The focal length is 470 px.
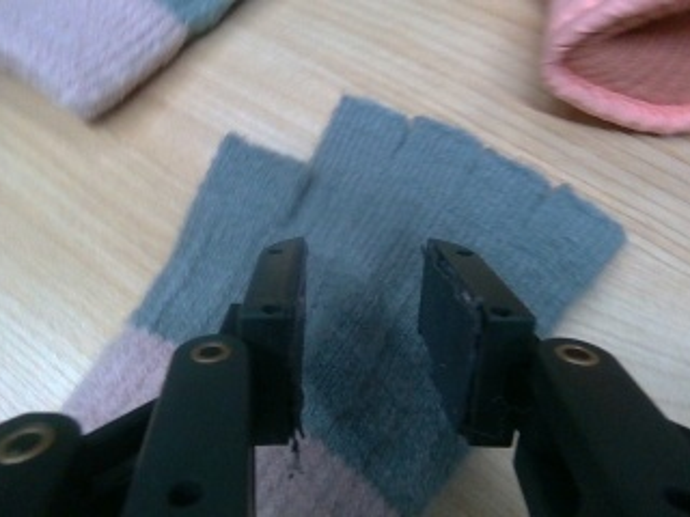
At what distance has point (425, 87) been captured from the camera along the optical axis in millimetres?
171

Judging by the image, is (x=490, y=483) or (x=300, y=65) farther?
(x=300, y=65)

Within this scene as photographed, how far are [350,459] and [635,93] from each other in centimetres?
14.3

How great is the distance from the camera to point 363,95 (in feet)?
0.557

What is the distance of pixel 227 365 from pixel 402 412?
50 mm

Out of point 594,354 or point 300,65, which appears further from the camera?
point 300,65

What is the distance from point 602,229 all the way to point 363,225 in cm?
6.5

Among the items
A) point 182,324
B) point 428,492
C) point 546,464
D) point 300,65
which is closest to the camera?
point 546,464

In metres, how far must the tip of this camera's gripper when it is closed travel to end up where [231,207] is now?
0.049

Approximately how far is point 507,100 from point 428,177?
5.7 cm

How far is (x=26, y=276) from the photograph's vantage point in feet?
0.463

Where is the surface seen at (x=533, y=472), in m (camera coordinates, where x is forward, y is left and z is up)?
(0.066, -0.026, -0.029)

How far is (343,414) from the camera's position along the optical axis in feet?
0.336

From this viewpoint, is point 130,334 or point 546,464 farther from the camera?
point 130,334

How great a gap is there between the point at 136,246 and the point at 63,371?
4.2 centimetres

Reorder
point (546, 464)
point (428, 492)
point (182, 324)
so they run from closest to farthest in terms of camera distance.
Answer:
point (546, 464), point (428, 492), point (182, 324)

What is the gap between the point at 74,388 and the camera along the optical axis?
0.127 m

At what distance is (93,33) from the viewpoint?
0.158 meters

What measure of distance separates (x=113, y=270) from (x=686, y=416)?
0.165 metres

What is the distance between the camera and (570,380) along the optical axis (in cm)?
6.4

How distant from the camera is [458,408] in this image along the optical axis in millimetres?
77

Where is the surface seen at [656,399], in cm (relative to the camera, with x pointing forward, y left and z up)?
(12.7, -8.1, -3.7)

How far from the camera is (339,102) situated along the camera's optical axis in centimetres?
15.8

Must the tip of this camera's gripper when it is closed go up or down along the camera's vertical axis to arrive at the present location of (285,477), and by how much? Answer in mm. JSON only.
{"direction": "down", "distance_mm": 41}

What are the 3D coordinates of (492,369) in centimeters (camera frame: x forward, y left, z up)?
(7.3, -2.2, -1.7)

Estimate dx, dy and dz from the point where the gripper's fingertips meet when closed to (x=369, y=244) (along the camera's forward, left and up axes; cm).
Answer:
(1.2, -0.4, 1.0)

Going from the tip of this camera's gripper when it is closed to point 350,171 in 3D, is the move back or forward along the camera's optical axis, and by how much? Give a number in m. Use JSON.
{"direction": "forward", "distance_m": 0.028}
